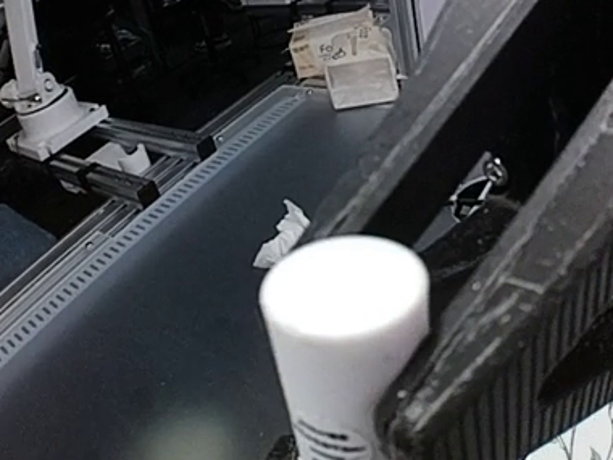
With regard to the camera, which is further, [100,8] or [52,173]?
[100,8]

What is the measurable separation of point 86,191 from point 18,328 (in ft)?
0.880

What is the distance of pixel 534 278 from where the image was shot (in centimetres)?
4.7

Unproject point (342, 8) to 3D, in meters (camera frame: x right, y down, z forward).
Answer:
(0.074, -0.479, 1.127)

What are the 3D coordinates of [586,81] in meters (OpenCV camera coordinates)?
(0.045, -0.023, 0.078)

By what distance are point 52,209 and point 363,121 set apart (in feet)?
6.229

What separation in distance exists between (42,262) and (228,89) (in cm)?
227.9

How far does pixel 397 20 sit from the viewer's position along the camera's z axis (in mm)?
691

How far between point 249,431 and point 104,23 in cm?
295.9

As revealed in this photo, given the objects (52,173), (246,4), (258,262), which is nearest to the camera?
(258,262)

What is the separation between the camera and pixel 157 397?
1.462 feet

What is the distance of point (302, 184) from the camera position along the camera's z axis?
64.5 cm

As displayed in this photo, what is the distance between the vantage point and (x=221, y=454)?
39.1 cm

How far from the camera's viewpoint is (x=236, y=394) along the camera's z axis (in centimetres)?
43.2

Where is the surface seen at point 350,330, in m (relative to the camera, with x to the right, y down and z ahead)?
(0.004, 0.009, 0.048)

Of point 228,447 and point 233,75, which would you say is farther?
point 233,75

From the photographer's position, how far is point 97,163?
0.758m

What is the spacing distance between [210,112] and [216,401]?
231.5cm

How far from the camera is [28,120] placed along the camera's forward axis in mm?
820

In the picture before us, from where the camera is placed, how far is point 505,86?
67 mm

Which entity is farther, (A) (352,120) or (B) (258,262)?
(A) (352,120)

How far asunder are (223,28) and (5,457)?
3.237 meters

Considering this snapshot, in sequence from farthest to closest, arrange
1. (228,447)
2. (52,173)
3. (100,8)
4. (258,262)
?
(100,8), (52,173), (258,262), (228,447)
